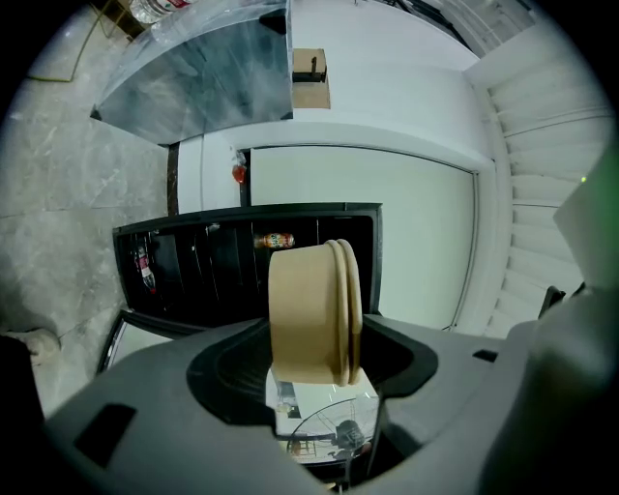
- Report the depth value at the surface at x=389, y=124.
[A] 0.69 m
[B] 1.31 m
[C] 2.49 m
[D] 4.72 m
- A
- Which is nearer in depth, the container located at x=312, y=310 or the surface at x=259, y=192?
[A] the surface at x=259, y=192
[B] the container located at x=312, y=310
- B
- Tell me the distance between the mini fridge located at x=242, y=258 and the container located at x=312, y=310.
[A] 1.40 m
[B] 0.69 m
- B
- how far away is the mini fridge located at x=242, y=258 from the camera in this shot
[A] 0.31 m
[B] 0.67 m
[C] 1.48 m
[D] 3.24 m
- B
